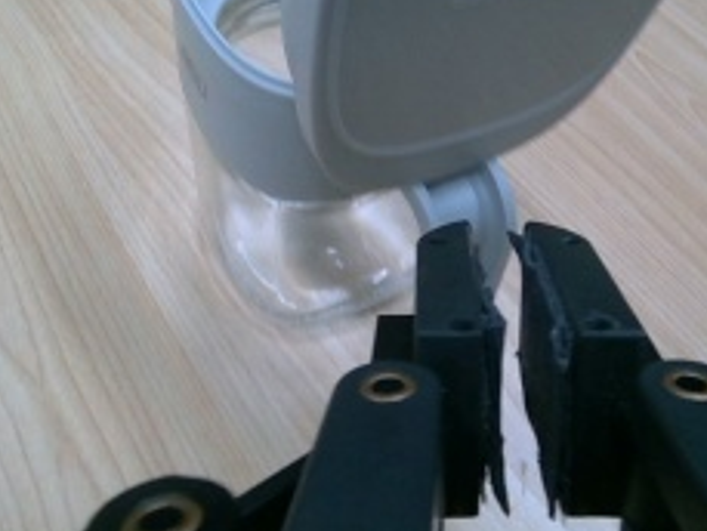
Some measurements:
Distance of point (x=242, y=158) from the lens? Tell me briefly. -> In camera coordinates, point (x=242, y=158) has a depth of 15.8 cm.
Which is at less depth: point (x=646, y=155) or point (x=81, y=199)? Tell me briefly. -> Between point (x=646, y=155) and point (x=81, y=199), the one that comes first in depth is point (x=81, y=199).
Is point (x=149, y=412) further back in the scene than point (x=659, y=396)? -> Yes
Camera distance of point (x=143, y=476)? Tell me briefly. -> From the viewpoint of this photo, point (x=143, y=476) is 19.5 cm away.
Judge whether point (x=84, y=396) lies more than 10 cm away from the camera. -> Yes
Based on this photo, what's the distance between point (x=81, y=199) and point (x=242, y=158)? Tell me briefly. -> The straight-line distance between point (x=81, y=199) and point (x=242, y=158) is 10.8 cm.
